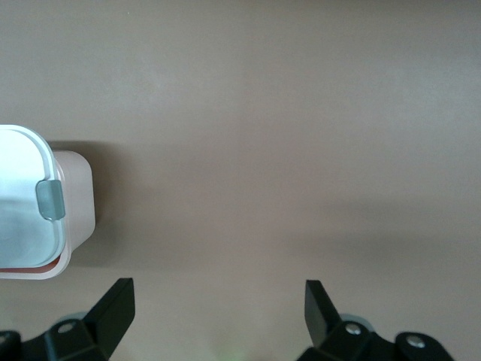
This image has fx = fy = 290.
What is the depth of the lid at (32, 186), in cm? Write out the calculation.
True size ≈ 22.1 cm
Opposite edges: (32, 131), (32, 266)
Size in pixels = 266 - 131 = 135 px
Depth = focal length · true size / size in pixels = 290 · 22.1 / 135 = 47.5 cm
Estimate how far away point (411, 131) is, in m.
0.567
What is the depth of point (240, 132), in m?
0.585
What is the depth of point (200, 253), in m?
0.636
